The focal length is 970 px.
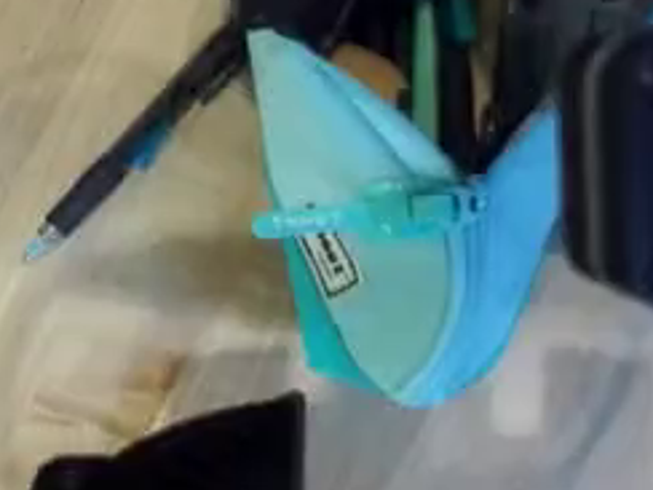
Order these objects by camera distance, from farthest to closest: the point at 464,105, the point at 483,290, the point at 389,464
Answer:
the point at 389,464, the point at 464,105, the point at 483,290

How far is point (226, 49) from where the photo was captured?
381 millimetres

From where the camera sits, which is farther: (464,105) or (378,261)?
(464,105)

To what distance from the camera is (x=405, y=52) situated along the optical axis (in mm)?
356

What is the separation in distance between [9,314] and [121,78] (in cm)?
10.1

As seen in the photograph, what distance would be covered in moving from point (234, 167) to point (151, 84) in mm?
46

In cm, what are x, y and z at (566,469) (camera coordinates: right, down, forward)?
(9.4, 8.8, 37.6)

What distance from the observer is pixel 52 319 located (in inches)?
14.75

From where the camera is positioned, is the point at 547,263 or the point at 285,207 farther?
the point at 547,263

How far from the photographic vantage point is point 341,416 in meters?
0.374

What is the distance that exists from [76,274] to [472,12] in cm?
17.7

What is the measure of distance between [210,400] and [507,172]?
14.6 centimetres

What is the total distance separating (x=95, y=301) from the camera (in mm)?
376

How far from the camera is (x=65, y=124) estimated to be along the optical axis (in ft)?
1.257

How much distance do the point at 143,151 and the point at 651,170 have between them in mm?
298

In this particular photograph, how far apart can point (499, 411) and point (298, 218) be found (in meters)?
0.120

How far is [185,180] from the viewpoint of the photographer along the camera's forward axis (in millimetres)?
382

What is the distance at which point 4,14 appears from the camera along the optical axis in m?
0.387

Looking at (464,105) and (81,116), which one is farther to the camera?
(81,116)

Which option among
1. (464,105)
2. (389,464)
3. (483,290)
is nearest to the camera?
(483,290)

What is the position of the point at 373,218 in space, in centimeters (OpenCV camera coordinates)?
(1.4, -0.8, 30.4)

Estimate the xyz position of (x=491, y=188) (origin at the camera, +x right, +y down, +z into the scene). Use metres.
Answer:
(0.050, -0.017, 0.303)

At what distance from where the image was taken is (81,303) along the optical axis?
1.233ft
